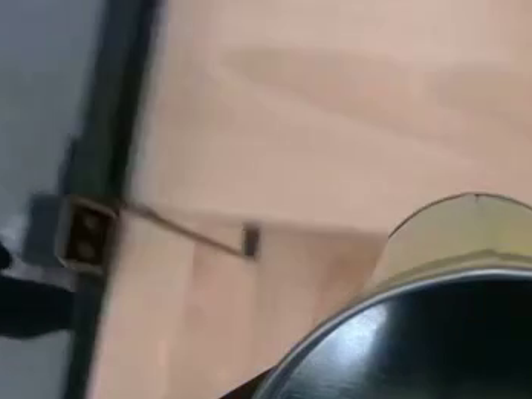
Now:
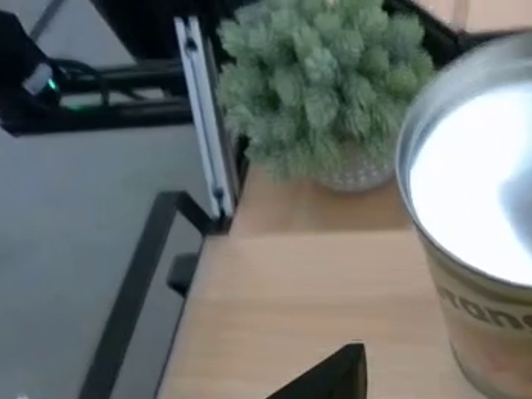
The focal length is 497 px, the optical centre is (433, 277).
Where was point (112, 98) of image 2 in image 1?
out of view
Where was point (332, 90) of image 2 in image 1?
out of view
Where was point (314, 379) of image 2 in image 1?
on the gripper
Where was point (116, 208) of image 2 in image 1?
out of view
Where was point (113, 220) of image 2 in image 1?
out of view
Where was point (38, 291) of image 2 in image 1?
out of view
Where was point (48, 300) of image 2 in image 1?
out of view
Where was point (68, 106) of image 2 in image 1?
out of view
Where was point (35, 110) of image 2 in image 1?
out of view
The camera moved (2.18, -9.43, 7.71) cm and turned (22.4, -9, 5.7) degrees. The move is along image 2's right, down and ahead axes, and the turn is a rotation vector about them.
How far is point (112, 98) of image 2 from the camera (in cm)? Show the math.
Same point in image 1: out of view, so can't triangulate
Depth ≈ 51.8 cm
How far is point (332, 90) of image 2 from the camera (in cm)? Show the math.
Same point in image 1: out of view, so can't triangulate
Depth ≈ 31.7 cm
